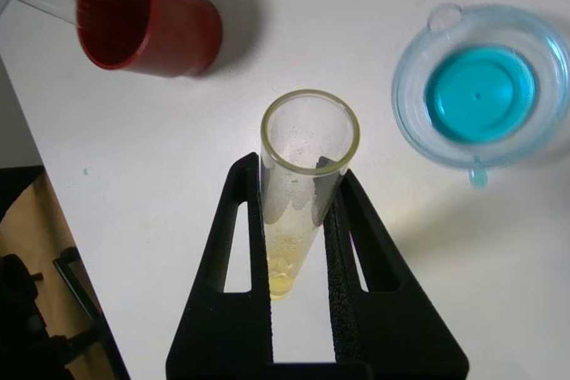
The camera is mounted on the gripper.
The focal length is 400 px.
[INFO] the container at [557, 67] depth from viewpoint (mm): 234
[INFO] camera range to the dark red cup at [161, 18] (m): 0.272
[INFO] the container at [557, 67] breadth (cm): 10.2
